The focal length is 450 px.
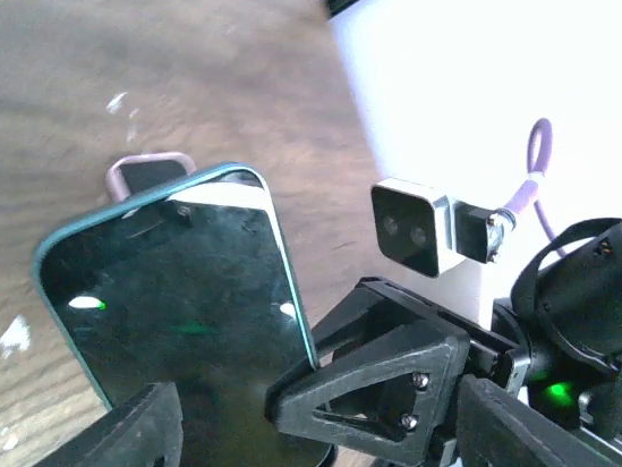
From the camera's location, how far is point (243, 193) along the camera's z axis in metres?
0.150

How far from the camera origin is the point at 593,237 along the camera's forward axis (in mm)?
230

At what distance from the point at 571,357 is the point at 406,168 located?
0.591 metres

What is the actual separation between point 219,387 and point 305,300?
1.065 ft

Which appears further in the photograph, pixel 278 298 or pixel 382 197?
pixel 382 197

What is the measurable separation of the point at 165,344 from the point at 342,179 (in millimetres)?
521

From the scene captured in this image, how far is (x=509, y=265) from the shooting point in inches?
28.76

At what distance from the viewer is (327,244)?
1.851ft

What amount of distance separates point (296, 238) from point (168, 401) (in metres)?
0.419

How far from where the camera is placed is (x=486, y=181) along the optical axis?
2.437 ft

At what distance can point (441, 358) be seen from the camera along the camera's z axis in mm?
190

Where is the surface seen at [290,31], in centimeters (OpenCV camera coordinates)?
(-3.0, -29.9, 66.2)

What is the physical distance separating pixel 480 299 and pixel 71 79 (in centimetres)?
32.6

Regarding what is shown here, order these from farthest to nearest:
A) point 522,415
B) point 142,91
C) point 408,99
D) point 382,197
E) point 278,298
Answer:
point 408,99
point 142,91
point 382,197
point 278,298
point 522,415

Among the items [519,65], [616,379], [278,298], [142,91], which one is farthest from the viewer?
[519,65]

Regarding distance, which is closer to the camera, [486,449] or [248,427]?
[486,449]

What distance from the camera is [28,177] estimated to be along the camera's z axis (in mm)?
288

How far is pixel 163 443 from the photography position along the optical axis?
91 mm

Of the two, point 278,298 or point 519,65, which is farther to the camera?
point 519,65

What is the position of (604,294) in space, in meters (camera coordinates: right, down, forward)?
(0.143, 0.030, 0.212)

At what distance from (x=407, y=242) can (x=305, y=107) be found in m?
0.456

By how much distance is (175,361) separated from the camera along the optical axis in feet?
0.514

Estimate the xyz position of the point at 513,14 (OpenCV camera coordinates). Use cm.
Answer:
(32.2, -34.8, 70.4)
